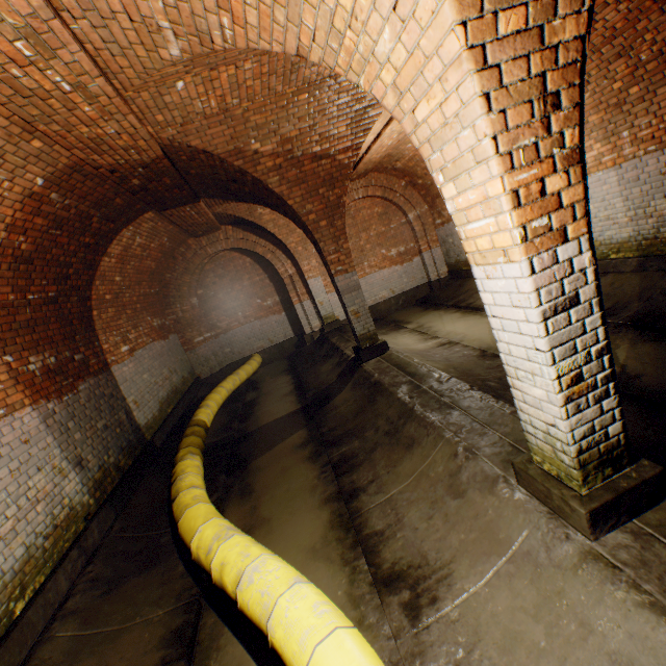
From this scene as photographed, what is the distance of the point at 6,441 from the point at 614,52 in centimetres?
932

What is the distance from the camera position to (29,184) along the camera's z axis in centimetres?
376

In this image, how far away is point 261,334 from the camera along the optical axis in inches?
470

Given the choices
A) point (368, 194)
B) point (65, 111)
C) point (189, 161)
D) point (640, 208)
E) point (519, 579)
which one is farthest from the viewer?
point (368, 194)

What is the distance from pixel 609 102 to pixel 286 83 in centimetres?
518

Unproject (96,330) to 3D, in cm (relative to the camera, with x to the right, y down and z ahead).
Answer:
(-437, -5, 614)

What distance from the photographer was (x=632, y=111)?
5.17 meters

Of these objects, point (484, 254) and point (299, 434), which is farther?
point (299, 434)

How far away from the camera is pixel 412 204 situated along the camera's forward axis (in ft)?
38.0

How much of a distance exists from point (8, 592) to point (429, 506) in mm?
3970

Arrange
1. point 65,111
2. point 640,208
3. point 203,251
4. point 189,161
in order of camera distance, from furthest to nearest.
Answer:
point 203,251 > point 640,208 > point 189,161 > point 65,111

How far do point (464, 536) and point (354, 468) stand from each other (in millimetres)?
1732

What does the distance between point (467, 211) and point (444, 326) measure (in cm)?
704

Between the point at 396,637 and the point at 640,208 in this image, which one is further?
the point at 640,208

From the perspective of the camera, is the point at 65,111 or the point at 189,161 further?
the point at 189,161

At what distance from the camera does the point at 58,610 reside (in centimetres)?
328

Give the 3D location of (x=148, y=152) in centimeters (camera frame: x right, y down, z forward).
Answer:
(-235, -230, 424)

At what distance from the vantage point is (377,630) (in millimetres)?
2504

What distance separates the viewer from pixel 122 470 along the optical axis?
17.6 ft

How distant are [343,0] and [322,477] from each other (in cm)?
465

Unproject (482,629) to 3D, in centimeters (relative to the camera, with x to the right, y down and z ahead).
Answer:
(95, 188, 212)

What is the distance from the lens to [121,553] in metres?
4.01

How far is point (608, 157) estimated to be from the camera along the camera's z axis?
5789 mm
